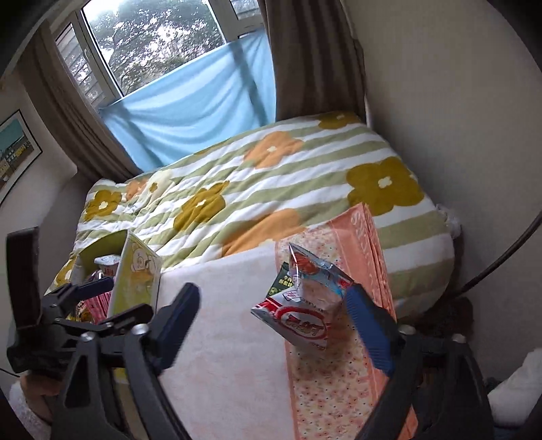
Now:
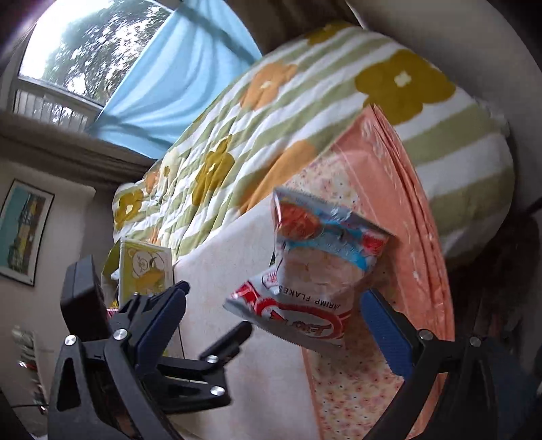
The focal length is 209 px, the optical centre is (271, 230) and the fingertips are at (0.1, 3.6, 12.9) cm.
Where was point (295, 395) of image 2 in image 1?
[276, 391]
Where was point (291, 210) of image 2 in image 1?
[303, 257]
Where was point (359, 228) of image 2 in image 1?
[338, 275]
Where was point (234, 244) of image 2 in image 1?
[236, 271]
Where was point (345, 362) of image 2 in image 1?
[320, 362]
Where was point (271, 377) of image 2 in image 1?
[256, 377]
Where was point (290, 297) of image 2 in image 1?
[306, 304]
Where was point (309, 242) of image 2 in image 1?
[313, 276]
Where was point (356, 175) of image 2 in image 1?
[341, 245]
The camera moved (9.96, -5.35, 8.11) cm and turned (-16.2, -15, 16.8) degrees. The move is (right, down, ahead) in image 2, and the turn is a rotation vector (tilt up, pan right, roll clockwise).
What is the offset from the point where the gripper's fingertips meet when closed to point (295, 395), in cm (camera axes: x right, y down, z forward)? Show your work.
Same point in image 1: (276, 391)
Lens distortion: large, but it mostly cancels out here
With the camera's turn undone = (276, 391) rotated by (16.2, 15, -16.8) degrees = (362, 305)
Shift in y = 305 - 395 = -90 px
Pixels from centre = 305 - 230 = 75 px
Depth = (focal length * move down - pixels from centre * move ahead) / shift = (209 * (-5.35) - 75 * 8.11) / (-90) = (-1118.15 - 608.25) / (-90) = -1726.4 / (-90) = 19.2 cm
Right of the camera ≈ 2.9 cm
Down from the camera ≈ 19.8 cm
From the fingertips = (right, down, depth) - fingertips = (2.9, 19.8, 19.2) - (0.1, 3.6, 12.9) = (2.8, 16.2, 6.3) cm
Would the fingertips close on that exact spot? no
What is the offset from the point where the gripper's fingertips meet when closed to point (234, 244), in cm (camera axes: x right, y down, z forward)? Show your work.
Same point in image 1: (236, 271)
Lens distortion: small
With the camera's turn undone = (236, 271) rotated by (16.2, 15, -16.8) degrees = (295, 212)
Shift in x = 295 - 234 = 61 px
Pixels from centre = 295 - 271 = 24 px
Depth = (focal length * move right - pixels from centre * move ahead) / shift = (209 * 9.96 - 24 * 8.11) / 61 = (2081.64 - 194.64) / 61 = 1887 / 61 = 30.9 cm
Right of the camera = (x - centre x) * depth / focal length = (234 - 271) * 30.9 / 209 = -5.5 cm
Down from the camera = (y - centre y) * depth / focal length = (244 - 230) * 30.9 / 209 = 2.1 cm
From the fingertips = (right, down, depth) - fingertips = (-5.5, 2.1, 30.9) - (0.1, 3.6, 12.9) = (-5.6, -1.5, 18.0) cm
Would the fingertips close on that exact spot? no
